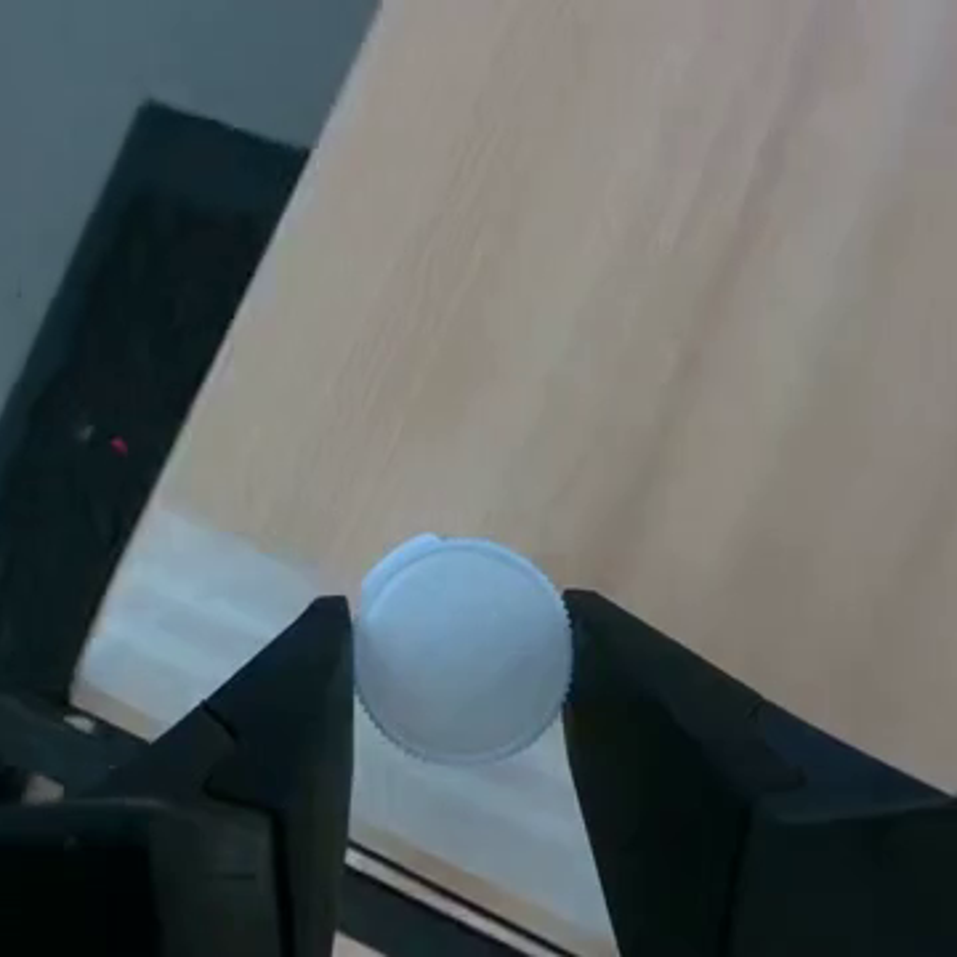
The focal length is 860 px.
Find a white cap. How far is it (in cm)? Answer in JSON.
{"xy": [463, 641], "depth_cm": 10.7}
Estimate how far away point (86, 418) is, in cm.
67.8
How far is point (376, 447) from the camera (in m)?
0.20
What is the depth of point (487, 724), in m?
0.10
